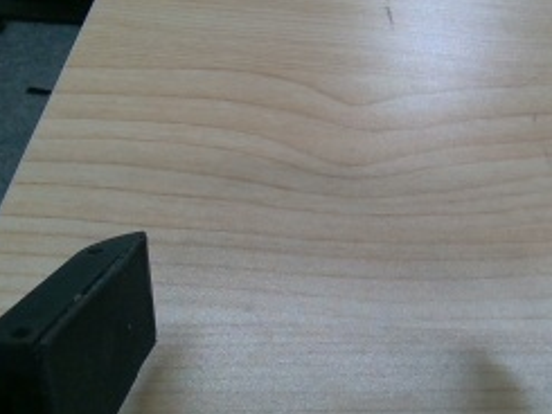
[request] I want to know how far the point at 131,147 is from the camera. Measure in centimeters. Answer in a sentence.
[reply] From the look of it, the point at 131,147 is 14.5 centimeters from the camera.
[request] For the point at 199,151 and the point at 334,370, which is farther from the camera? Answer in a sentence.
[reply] Of the pair the point at 199,151 and the point at 334,370, the one farther out is the point at 199,151.
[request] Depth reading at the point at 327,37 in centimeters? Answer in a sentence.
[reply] The camera is separated from the point at 327,37 by 17.4 centimeters.
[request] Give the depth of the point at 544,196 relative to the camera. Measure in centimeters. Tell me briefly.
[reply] The depth at the point at 544,196 is 13.3 centimeters.
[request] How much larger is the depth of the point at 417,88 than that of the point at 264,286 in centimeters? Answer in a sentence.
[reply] Depth-wise, the point at 417,88 exceeds the point at 264,286 by 4.1 centimeters.
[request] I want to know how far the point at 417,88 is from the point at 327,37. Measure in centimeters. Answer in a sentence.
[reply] The point at 327,37 lies at a distance from the point at 417,88 of about 3.8 centimeters.
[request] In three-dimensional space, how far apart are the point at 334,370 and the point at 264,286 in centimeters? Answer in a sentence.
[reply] The 3D distance between the point at 334,370 and the point at 264,286 comes to 2.6 centimeters.
